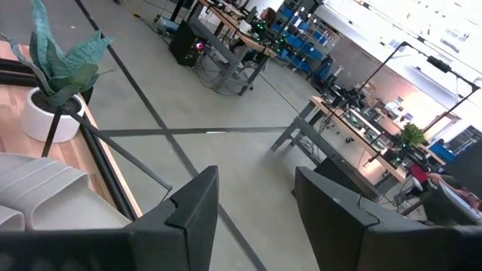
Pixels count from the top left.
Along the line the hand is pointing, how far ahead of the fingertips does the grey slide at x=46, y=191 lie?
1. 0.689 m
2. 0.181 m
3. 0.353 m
2. 0.181 m
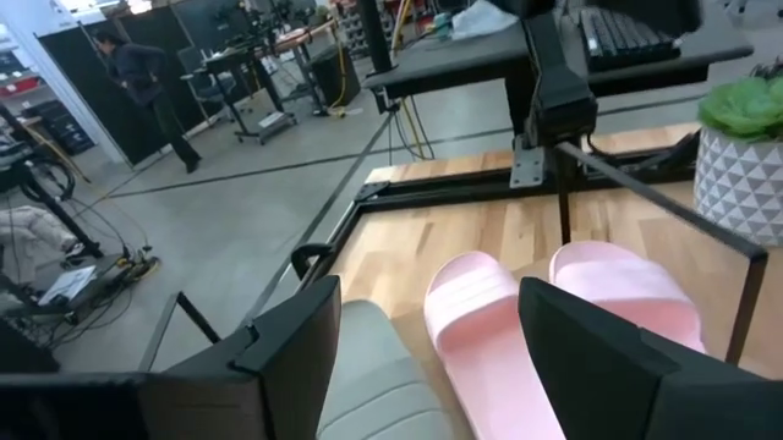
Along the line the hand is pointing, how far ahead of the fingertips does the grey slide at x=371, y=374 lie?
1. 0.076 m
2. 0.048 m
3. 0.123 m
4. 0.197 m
4. 0.197 m
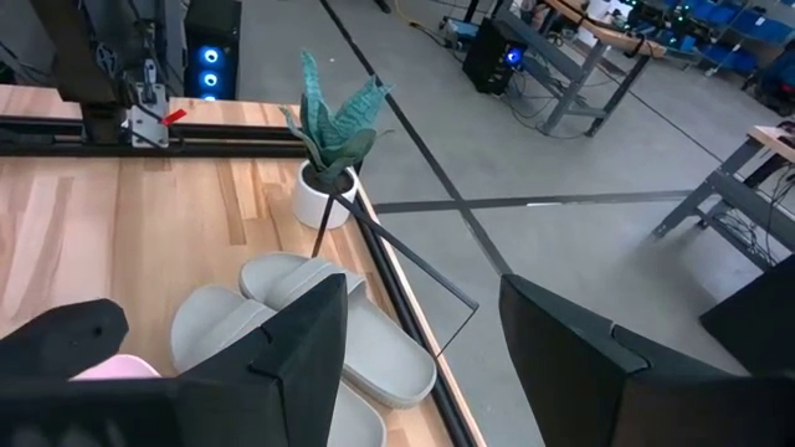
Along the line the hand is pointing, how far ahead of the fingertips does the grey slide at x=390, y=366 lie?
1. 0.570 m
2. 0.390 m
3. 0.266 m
3. 0.266 m
